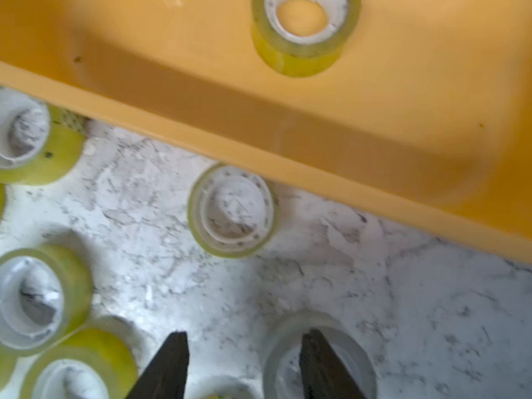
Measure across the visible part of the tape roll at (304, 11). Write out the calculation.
True span ≈ 4.8 cm
Edges: (252, 11), (359, 13)
Apparent span = √((359 − 252)² + (13 − 11)²) = 107 px
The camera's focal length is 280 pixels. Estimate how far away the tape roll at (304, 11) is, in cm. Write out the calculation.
Depth = focal length × true span / apparent span = 280 × 4.8 / 107 = 12.6 cm
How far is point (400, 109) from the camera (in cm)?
14.0
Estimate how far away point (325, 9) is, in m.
0.138
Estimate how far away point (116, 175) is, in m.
0.143
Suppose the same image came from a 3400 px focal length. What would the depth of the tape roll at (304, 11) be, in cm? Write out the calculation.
Depth = focal length × true span / apparent span = 3400 × 4.8 / 107 = 152.5 cm
